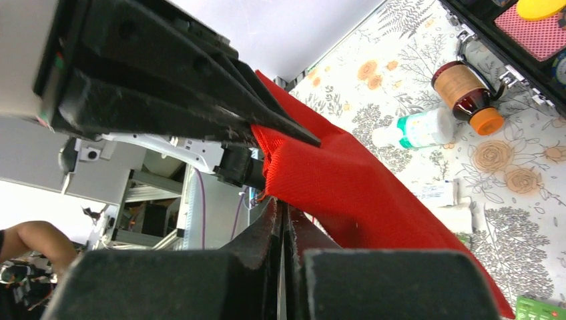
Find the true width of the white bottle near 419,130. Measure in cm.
Approximately 4.3 centimeters.

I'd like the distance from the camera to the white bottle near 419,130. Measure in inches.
The camera is 14.3 inches from the white bottle near 419,130.

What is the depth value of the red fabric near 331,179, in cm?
Depth: 13.1 centimeters.

